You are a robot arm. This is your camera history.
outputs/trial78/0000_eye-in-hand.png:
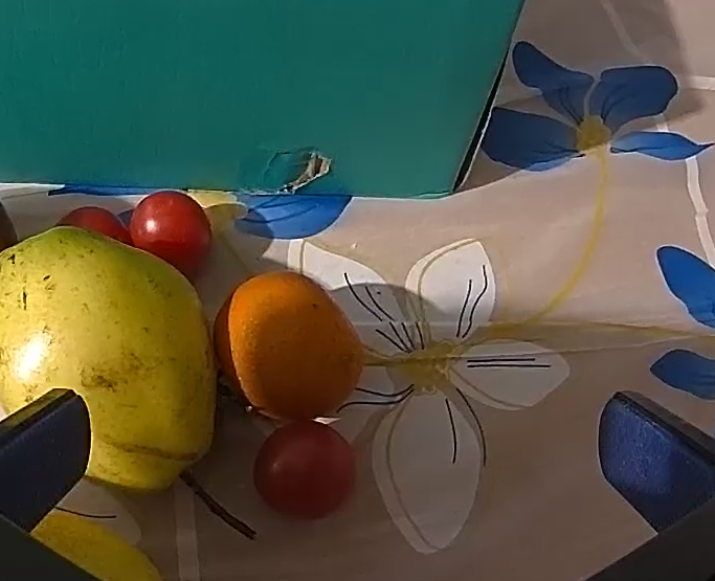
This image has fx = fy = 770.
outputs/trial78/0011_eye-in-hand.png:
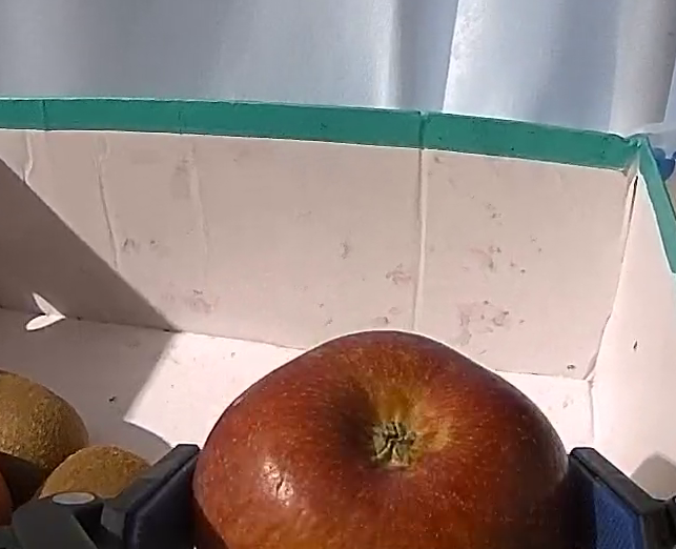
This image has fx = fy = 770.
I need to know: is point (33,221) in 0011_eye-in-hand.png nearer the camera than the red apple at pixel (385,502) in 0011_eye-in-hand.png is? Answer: No
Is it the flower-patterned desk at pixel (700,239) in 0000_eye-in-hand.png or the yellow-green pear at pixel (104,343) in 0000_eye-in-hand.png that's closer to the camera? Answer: The yellow-green pear
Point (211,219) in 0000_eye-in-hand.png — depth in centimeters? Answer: Approximately 25.6 centimeters
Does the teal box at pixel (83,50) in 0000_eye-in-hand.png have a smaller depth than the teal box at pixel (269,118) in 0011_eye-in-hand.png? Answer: Yes
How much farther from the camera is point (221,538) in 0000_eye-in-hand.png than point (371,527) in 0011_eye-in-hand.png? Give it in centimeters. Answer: 10.7 centimeters
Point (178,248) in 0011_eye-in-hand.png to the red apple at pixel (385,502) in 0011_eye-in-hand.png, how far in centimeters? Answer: Approximately 22.7 centimeters
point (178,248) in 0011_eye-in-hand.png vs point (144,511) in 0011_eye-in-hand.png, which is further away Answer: Point (178,248) in 0011_eye-in-hand.png
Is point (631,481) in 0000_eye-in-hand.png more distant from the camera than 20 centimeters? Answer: No
